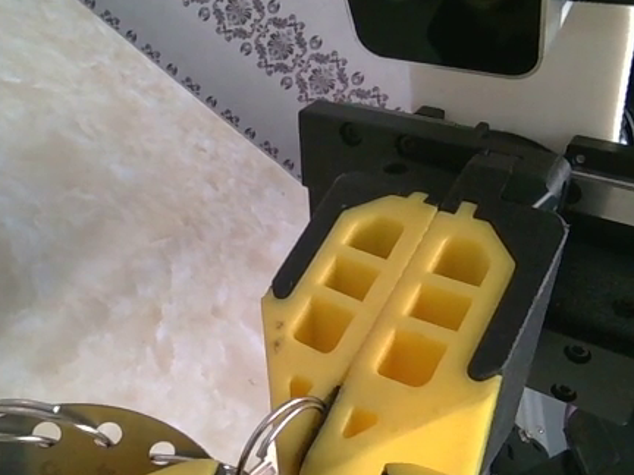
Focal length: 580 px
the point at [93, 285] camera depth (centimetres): 35.6
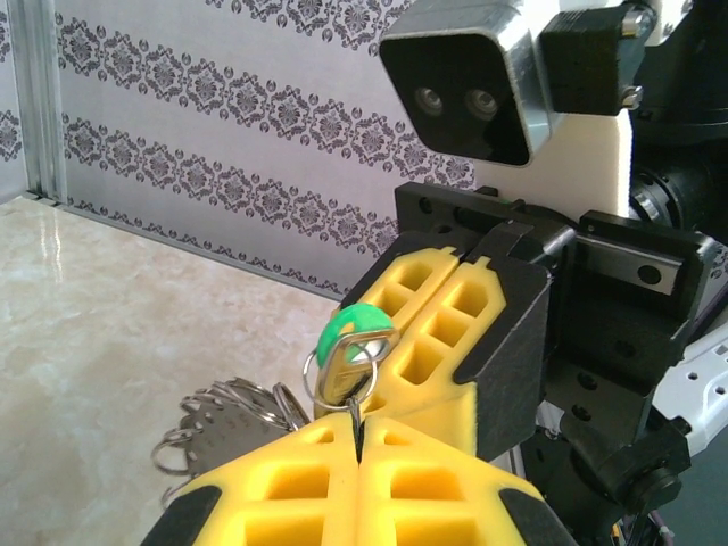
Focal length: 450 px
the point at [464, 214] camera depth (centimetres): 15.2
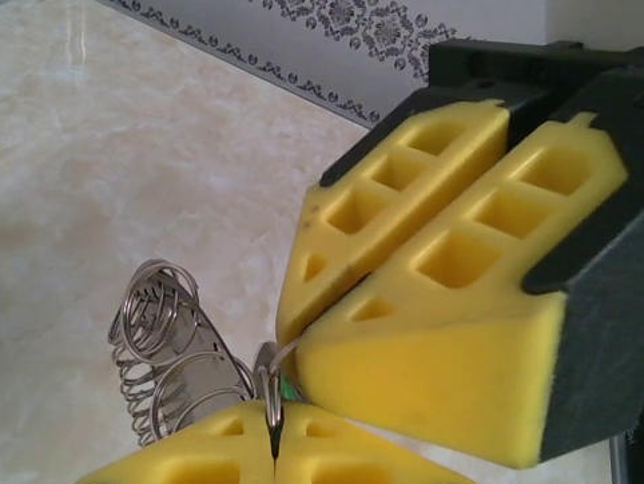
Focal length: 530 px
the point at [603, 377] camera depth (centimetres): 8.9
